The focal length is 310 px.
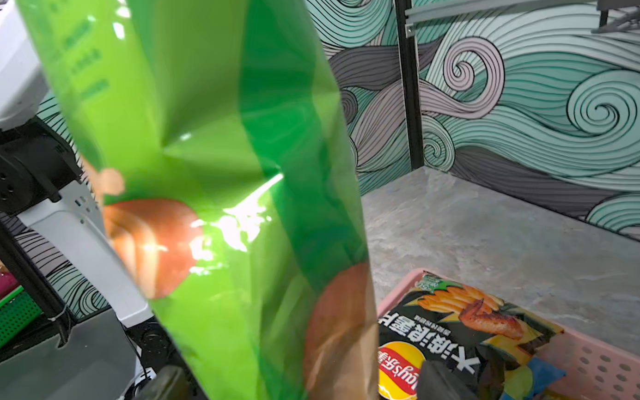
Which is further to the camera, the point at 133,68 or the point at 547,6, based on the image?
the point at 547,6

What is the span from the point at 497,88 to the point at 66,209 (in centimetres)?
81.1

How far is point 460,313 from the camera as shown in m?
0.36

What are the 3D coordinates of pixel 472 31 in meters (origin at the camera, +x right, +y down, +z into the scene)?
(0.329, -0.343, 0.711)

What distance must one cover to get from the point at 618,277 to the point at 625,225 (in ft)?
0.54

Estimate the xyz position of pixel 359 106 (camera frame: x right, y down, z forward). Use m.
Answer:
(0.107, -0.241, 0.878)

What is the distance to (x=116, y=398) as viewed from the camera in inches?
19.63

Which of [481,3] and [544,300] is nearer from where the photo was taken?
[544,300]

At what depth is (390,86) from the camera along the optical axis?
2.944 ft

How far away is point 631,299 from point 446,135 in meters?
0.52

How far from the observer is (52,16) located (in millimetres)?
55

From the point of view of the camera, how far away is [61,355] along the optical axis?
616mm

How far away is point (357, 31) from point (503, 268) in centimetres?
60.9

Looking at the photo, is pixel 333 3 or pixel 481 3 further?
pixel 333 3

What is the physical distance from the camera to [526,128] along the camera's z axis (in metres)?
0.69

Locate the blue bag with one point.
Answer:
[526,383]

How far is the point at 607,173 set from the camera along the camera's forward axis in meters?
0.60

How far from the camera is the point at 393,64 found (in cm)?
87.7
